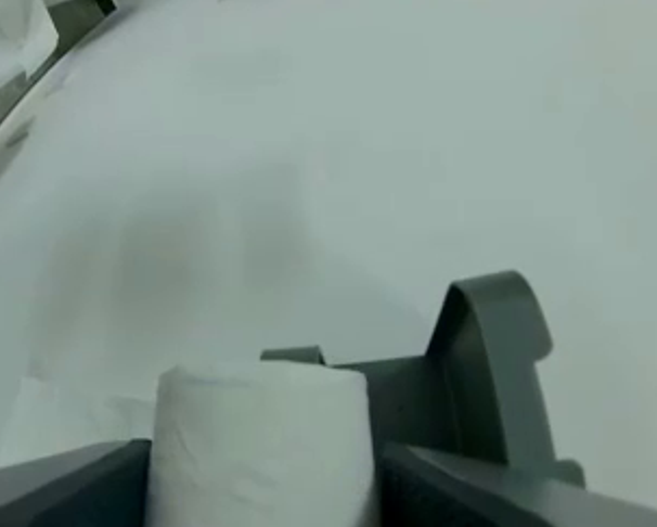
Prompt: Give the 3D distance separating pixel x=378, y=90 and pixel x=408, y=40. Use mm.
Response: 135

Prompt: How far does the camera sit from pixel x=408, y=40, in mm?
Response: 388

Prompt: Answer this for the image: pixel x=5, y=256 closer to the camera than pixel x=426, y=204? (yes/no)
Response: no

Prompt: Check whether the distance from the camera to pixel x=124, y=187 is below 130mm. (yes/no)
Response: no

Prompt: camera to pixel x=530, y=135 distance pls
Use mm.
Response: 259

